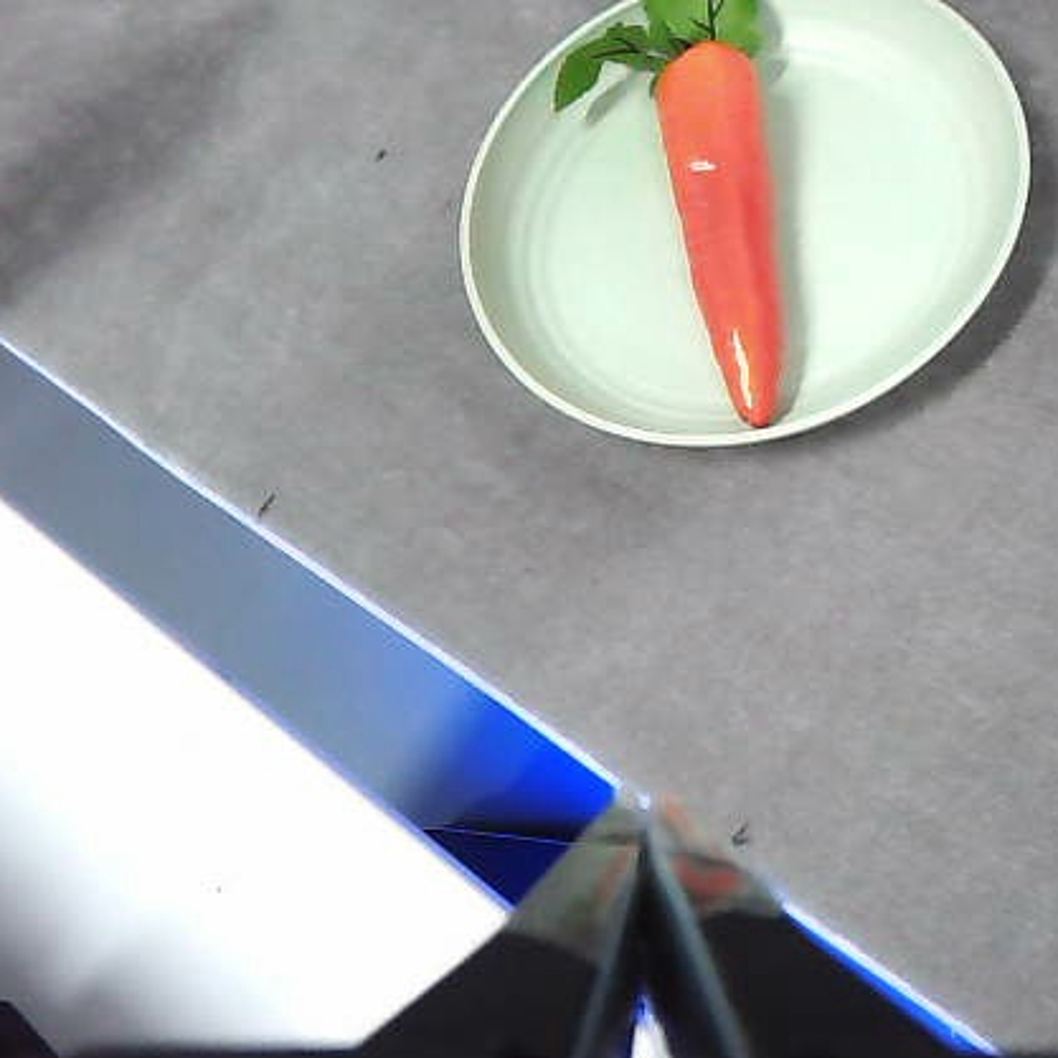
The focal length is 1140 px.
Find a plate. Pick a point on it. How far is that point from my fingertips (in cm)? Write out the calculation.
Where the fingertips would meet: pixel (646, 825), depth ≈ 13.4 cm
Plate: pixel (894, 112), depth ≈ 41.5 cm
Forward = object depth - fingertip depth = 41.5 - 13.4 = 28.1 cm
Right of the fingertips ≈ 8.9 cm
Down from the fingertips ≈ -20.4 cm
Distance = √(forward² + right² + down²) = √(28.1² + 8.9² + (-20.4)²) = 35.8 cm
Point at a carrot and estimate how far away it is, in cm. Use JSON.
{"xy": [696, 44], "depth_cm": 40.2}
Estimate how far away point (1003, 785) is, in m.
0.338
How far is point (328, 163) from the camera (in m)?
0.477
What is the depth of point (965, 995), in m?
0.323
